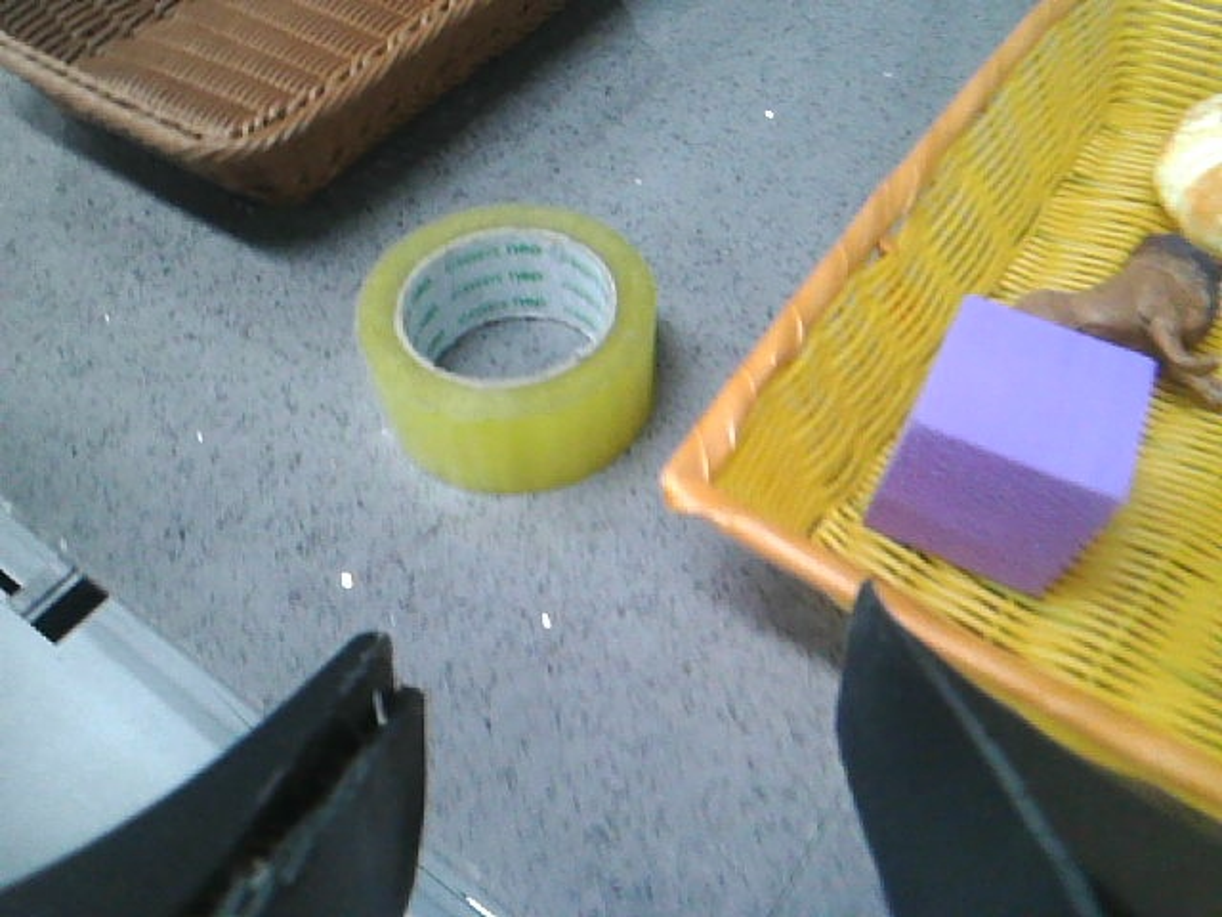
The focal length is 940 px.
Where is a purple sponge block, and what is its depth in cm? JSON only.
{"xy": [1012, 467], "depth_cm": 26.7}
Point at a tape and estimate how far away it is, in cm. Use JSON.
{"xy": [485, 266], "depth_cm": 38.4}
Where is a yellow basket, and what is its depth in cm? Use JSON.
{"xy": [1024, 191], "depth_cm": 40.9}
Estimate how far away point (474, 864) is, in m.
0.28
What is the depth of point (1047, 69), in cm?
40.4
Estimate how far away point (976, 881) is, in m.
0.08
